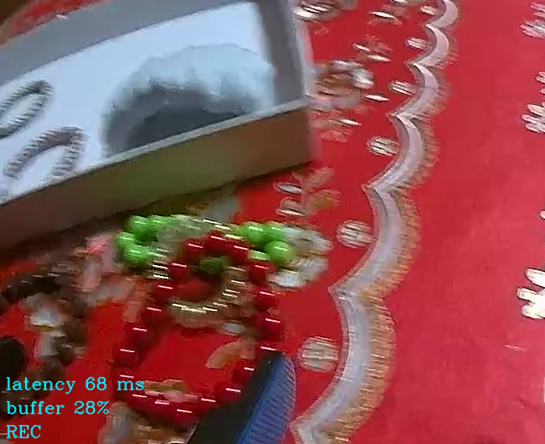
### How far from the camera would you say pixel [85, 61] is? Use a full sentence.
From where the picture was taken, pixel [85, 61] is about 35.0 cm away.

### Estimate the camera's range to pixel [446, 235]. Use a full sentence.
From the viewpoint of this photo, pixel [446, 235] is 17.7 cm away.

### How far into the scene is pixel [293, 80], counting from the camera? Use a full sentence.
The range from the camera to pixel [293, 80] is 26.3 cm.

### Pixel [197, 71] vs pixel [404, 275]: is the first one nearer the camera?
no

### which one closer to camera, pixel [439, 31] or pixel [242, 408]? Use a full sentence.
Of pixel [439, 31] and pixel [242, 408], nearest the camera position is pixel [242, 408].

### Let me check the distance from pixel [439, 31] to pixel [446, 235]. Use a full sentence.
Pixel [439, 31] and pixel [446, 235] sit about 16.9 cm from each other.

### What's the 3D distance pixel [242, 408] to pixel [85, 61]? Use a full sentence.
The actual distance between pixel [242, 408] and pixel [85, 61] is close to 33.6 cm.

